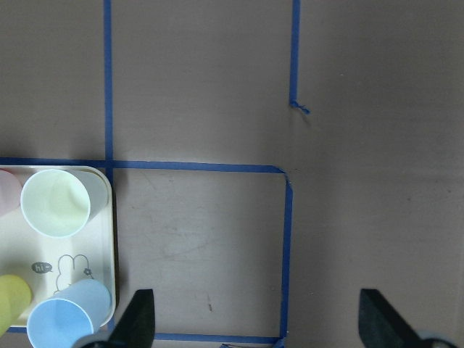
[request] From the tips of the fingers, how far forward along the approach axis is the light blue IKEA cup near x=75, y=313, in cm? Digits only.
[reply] 27.1
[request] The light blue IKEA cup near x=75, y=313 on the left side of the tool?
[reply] yes
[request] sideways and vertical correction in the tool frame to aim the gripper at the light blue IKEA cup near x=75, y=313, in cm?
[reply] 22.7 to the left, 16.0 down
